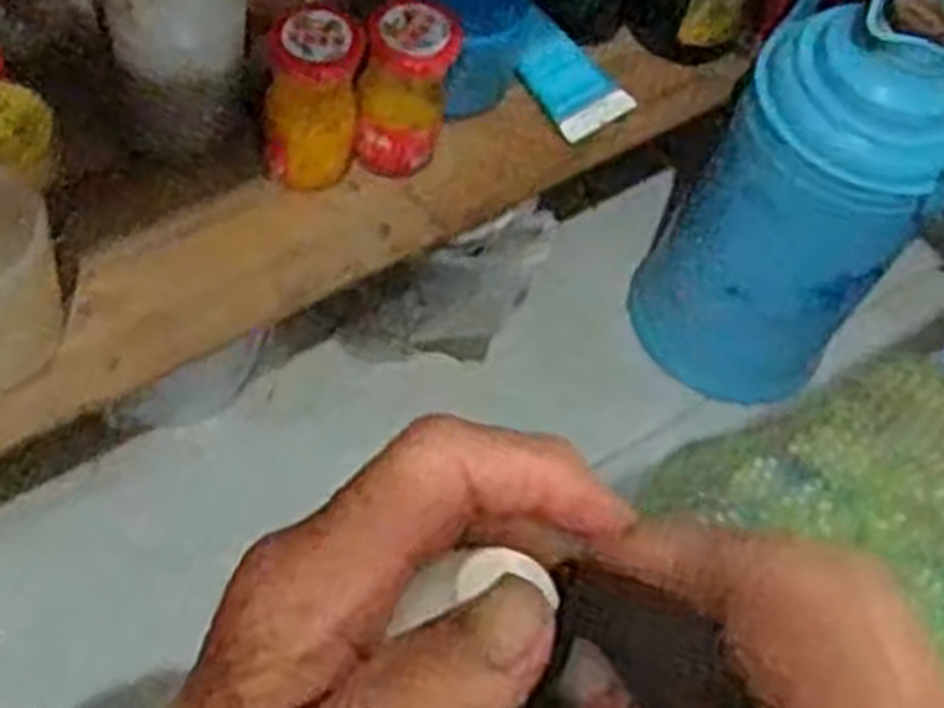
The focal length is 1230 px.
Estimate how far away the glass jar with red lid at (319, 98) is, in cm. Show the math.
Endpoints: (318, 4), (298, 192)
Actual size ~ 12.2 cm
Apparent size = sqrt((318 - 298)**2 + (192 - 4)**2) = 189 px
Depth = focal length * actual size / apparent size = 1230 * 12.2 / 189 = 79.4 cm
